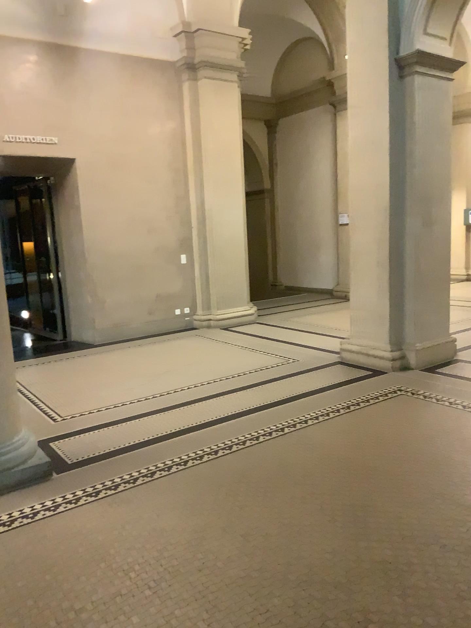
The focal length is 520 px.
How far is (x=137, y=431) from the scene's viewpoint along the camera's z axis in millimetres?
4145

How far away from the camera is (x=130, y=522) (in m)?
2.83

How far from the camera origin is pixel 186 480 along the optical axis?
10.8ft

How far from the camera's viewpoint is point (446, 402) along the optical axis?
4344mm

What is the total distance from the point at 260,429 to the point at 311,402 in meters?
0.71

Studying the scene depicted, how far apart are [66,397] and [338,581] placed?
10.8 feet

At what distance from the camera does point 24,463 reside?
133 inches

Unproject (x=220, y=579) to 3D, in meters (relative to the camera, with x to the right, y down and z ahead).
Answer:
(-0.06, 1.22, 2.34)

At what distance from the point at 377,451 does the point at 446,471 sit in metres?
0.48

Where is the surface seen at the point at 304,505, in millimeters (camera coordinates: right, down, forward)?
(390, 1108, 2920)

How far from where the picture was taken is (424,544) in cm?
250

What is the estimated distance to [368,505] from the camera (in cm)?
288

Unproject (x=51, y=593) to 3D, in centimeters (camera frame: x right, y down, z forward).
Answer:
(-81, 127, 231)

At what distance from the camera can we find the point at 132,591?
7.54ft

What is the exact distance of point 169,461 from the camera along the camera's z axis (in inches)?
141

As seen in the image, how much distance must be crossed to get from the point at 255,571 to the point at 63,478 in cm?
159
